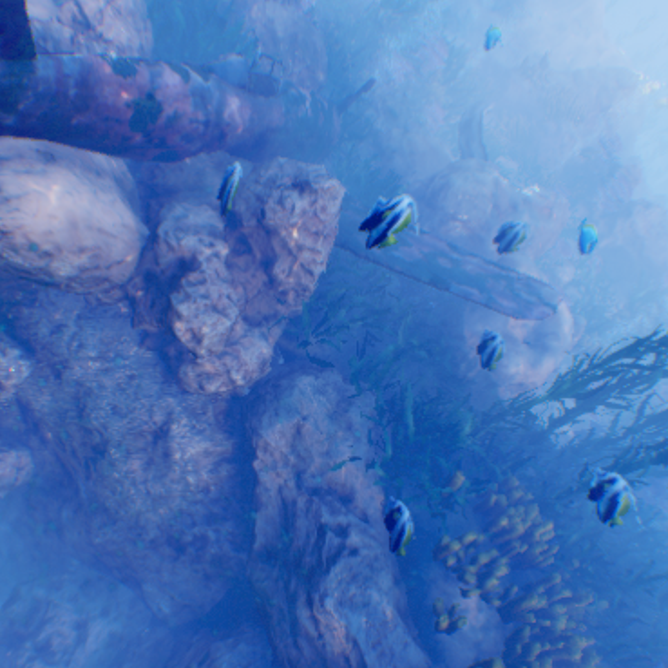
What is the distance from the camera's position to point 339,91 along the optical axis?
1730cm

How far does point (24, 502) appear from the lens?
425 inches

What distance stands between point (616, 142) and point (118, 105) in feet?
63.5

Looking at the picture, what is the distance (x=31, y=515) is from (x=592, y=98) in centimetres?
2333

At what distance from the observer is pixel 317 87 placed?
15.0 meters

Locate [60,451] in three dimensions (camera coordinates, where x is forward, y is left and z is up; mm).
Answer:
(9578, 4644, -2037)

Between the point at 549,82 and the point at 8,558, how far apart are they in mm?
23705

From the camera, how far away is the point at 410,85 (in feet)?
64.5

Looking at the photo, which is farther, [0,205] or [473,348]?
[473,348]

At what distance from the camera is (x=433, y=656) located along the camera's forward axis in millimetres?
7580

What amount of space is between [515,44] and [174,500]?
2585 centimetres

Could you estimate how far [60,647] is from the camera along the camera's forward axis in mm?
9894

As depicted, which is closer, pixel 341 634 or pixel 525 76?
pixel 341 634

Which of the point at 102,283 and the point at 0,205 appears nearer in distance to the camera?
the point at 0,205

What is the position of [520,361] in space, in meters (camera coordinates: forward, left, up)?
(12.33, -3.93, -0.65)

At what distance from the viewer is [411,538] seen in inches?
345

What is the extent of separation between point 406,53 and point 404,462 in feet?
49.8

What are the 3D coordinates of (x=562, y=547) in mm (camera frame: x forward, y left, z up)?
(10059, -4086, -3867)

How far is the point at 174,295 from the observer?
7343 millimetres

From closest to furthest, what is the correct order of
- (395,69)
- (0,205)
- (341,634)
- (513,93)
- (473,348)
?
1. (0,205)
2. (341,634)
3. (473,348)
4. (395,69)
5. (513,93)

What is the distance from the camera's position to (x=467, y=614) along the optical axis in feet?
26.5

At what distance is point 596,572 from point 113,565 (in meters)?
8.79

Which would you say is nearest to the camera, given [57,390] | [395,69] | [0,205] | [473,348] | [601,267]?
[0,205]
